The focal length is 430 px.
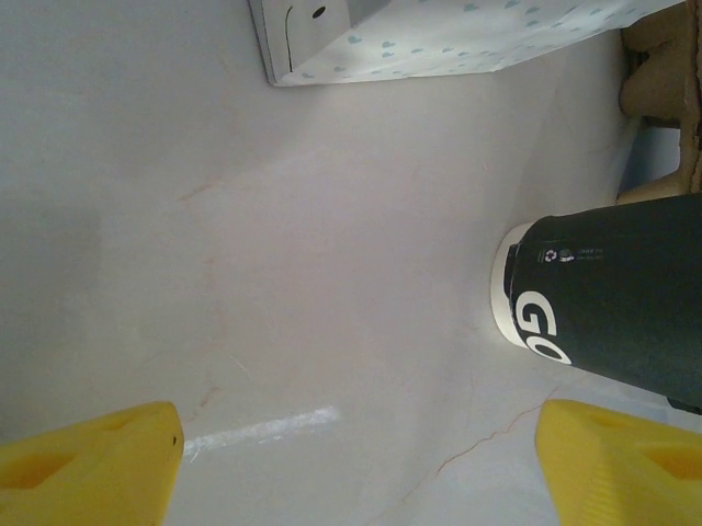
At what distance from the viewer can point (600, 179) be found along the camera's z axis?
252 mm

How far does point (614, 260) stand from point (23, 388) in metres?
0.170

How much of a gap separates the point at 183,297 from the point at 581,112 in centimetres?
23.1

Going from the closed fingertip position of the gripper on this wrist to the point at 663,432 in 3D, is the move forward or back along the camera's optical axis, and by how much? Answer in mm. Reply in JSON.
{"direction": "back", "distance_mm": 20}

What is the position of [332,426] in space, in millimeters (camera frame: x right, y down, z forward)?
(-6, 55, 145)

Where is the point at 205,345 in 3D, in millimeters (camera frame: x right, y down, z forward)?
(-40, 23, 119)

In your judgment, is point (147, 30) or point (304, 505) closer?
point (147, 30)

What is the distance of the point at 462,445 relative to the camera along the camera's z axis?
185 mm

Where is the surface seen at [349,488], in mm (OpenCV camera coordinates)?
(-1, 79, 150)

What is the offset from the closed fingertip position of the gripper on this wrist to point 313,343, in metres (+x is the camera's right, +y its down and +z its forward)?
(-0.014, -0.009, 0.046)

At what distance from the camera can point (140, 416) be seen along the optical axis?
83mm

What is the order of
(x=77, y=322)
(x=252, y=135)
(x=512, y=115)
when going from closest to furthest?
(x=77, y=322), (x=252, y=135), (x=512, y=115)

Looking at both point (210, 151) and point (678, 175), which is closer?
point (210, 151)

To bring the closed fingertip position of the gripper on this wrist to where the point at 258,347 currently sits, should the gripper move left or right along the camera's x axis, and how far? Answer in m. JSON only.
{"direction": "left", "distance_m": 0.029}

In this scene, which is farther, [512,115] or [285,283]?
[512,115]

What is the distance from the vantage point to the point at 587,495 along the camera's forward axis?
75 mm

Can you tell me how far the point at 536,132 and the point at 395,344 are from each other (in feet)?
0.432

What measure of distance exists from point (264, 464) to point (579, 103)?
23.7cm

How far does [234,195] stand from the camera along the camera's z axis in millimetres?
122

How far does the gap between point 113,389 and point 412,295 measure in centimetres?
10.3

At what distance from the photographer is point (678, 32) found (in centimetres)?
23.1

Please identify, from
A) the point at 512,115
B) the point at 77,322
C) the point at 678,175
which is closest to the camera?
the point at 77,322

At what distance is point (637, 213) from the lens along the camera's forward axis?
14.4 centimetres

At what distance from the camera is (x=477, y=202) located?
186 mm

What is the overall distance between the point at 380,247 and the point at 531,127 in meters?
0.112

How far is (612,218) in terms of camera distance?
0.151m

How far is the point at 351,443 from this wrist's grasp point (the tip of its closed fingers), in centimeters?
6.3
